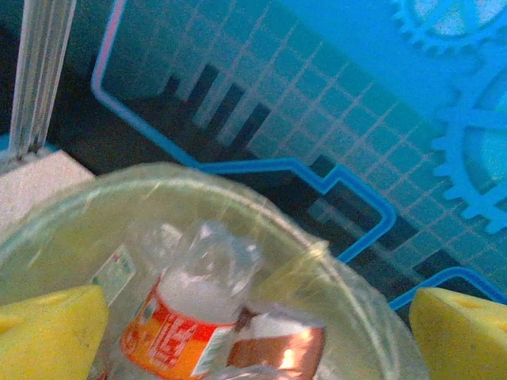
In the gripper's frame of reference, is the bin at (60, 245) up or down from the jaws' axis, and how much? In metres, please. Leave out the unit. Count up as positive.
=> -0.036
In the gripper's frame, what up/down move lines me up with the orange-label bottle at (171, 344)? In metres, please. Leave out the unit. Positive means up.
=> -0.080
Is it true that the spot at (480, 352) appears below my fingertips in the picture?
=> yes
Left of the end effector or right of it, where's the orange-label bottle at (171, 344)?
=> left
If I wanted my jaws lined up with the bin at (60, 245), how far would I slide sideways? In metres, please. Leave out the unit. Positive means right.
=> -0.115
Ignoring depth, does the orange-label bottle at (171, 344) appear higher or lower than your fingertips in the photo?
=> lower
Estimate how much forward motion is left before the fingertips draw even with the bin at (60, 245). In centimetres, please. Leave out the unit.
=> 7.4
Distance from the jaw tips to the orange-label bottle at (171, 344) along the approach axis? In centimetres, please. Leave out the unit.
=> 4.3
